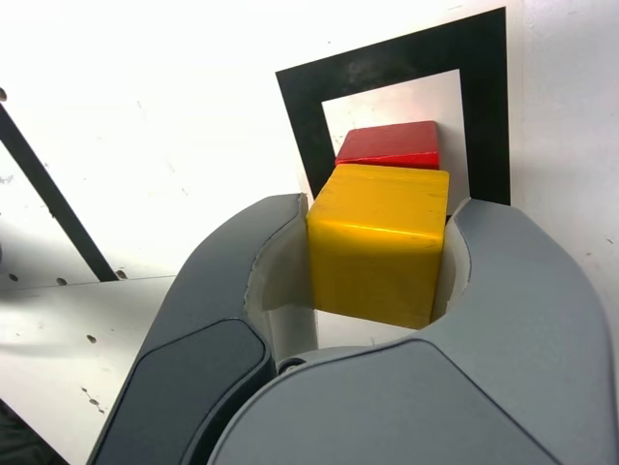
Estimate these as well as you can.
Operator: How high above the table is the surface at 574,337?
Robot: approximately 5.1 inches
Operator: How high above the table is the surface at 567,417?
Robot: approximately 5.7 inches
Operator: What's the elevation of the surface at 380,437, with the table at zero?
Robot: approximately 6.0 inches
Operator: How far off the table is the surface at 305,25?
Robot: approximately 0.0 inches
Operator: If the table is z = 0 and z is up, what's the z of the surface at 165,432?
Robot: approximately 6.1 inches
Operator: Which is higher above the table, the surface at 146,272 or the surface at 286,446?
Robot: the surface at 286,446
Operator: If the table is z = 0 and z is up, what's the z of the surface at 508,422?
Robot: approximately 5.8 inches
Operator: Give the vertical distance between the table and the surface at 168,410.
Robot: approximately 6.0 inches
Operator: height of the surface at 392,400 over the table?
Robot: approximately 5.8 inches
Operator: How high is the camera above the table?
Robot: approximately 7.1 inches
